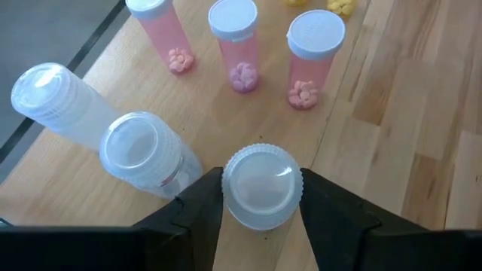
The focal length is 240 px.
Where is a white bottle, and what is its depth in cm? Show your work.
Location: (54, 98)
Endpoints: (50, 129), (79, 78)
Span in pixels = sqrt((79 - 50)^2 + (129 - 78)^2) = 59 px
Physical span: about 3.2 cm
Distance from the camera = focal length * physical span / span in pixels = 240 * 3.2 / 59 = 13.0 cm
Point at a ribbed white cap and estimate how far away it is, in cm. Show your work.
Location: (315, 36)
Endpoints: (287, 35), (344, 35)
Span in pixels = 344 - 287 = 57 px
Physical span: about 2.7 cm
Distance from the camera = focal length * physical span / span in pixels = 240 * 2.7 / 57 = 11.4 cm
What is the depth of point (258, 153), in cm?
9.6
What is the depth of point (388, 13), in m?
0.373
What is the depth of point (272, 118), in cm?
16.8
